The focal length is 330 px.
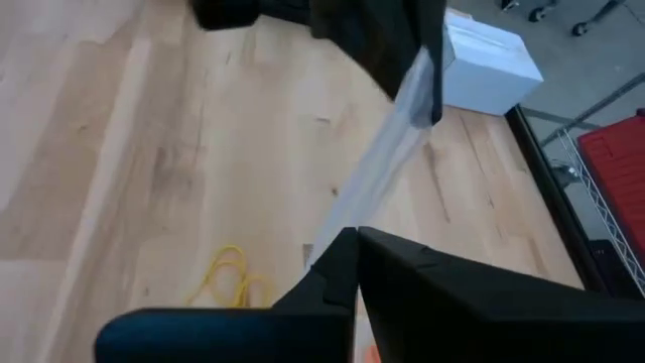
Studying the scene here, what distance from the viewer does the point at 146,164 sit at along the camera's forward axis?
0.288 metres

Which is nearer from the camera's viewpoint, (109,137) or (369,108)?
(109,137)

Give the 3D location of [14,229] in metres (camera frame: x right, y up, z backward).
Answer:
(-0.222, -0.033, -0.232)

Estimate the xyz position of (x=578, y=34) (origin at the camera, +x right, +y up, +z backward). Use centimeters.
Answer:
(241.8, 140.9, -306.7)

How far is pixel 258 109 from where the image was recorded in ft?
1.189

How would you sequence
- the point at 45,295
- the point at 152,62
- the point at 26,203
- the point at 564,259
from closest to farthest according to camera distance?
1. the point at 45,295
2. the point at 26,203
3. the point at 152,62
4. the point at 564,259

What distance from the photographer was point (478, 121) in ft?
1.633

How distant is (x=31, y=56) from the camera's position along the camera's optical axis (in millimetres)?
302

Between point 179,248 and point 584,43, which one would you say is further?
point 584,43

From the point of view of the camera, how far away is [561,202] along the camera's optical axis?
441 mm

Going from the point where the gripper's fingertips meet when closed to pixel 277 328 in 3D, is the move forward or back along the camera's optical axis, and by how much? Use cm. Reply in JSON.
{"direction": "back", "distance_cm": 7.5}

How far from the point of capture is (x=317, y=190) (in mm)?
336

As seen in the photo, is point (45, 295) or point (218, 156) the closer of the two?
point (45, 295)

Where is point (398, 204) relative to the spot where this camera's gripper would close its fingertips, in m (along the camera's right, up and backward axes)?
(0.072, -0.005, -0.254)

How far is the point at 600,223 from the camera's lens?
112.5 centimetres

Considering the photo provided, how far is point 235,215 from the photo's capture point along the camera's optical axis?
29.3 centimetres

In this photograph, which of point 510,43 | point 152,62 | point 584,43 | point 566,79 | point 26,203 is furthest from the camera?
point 584,43

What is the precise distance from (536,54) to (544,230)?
2.758 meters

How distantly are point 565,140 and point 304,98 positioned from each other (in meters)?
1.309

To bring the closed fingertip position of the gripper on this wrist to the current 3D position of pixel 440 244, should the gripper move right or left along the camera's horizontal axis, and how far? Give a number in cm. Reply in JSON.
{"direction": "right", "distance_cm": 11.7}

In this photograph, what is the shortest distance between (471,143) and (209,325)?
1.602ft

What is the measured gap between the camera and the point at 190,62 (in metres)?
0.363

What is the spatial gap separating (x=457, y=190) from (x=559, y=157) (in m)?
1.208

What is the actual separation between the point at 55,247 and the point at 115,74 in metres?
0.179

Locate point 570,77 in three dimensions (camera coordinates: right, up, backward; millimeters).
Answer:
(1952, 840, -2557)

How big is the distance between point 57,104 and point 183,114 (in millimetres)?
104

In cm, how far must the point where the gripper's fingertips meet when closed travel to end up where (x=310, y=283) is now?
4.5
